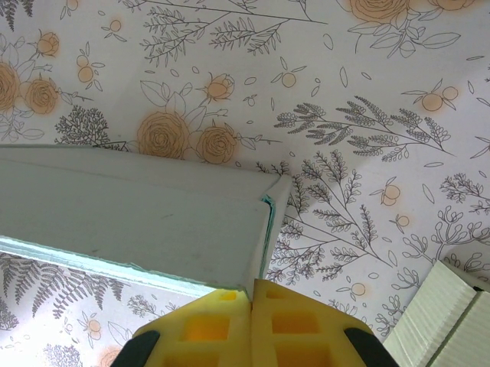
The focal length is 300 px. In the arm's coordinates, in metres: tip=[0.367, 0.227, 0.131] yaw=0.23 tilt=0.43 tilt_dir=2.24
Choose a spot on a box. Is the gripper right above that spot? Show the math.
Box: at (189, 228)
Where the gripper would land: (280, 224)
Gap right in the image ≈ -0.016 m
Gap up in the image ≈ 0.023 m
Image right, in the arm's axes = (cos(yaw), sin(yaw)) = (cos(0.23), sin(0.23)) = (0.974, 0.228)
Image up, in the arm's axes = (-sin(yaw), cos(yaw)) = (-0.228, 0.974)
Move = gap right × image right + gap up × image up = -0.016 × (0.974, 0.228) + 0.023 × (-0.228, 0.974) = (-0.021, 0.019) m
Goal = tip + move = (0.367, 0.227) + (-0.021, 0.019) = (0.346, 0.246) m
Distance to move = √((-0.021)² + 0.019²) = 0.028 m
Lined up (within 0.02 m)? 0.028 ≥ 0.02, so no
